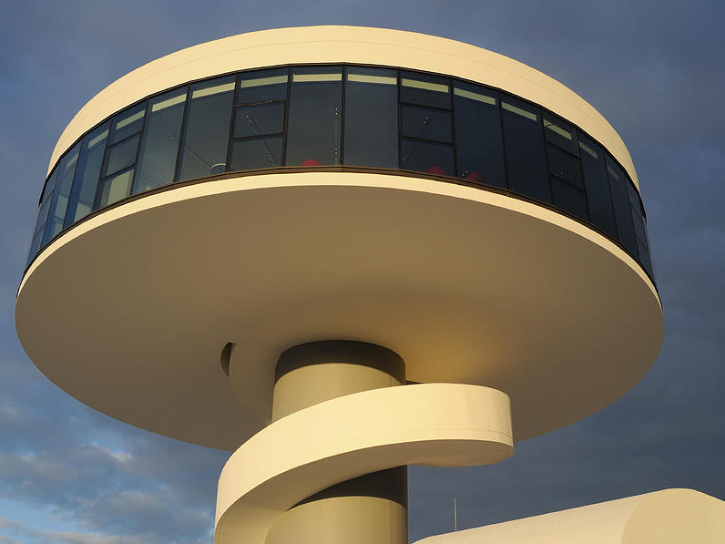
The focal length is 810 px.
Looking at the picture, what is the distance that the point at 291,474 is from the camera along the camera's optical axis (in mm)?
15296

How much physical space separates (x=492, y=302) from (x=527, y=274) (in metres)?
1.36

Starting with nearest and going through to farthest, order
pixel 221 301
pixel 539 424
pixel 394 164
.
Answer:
1. pixel 394 164
2. pixel 221 301
3. pixel 539 424

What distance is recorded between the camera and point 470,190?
1438cm

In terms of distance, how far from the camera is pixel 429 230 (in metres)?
15.1

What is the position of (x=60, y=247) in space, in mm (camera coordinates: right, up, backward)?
(-5860, 477, -15758)

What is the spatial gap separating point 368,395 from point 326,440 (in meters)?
1.12

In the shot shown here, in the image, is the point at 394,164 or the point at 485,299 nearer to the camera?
the point at 394,164

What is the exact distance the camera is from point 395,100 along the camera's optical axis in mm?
15184

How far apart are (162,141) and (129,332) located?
17.4 feet

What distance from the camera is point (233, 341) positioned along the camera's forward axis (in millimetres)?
19292

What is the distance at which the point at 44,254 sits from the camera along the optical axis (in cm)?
1627

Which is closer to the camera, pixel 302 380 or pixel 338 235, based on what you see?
pixel 338 235

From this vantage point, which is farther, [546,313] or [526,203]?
[546,313]

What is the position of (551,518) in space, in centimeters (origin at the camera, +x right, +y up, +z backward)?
(529, -691, -2283)

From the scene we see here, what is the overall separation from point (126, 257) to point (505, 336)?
28.9ft

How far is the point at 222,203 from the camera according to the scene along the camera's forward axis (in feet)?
46.7

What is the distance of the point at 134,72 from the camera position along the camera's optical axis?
55.4 feet

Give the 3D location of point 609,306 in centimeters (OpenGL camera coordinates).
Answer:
(542, -76, -1786)

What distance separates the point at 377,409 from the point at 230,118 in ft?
19.9

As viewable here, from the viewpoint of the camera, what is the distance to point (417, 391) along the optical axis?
1484cm

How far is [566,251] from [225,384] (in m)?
10.1

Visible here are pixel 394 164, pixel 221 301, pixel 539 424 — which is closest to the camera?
pixel 394 164
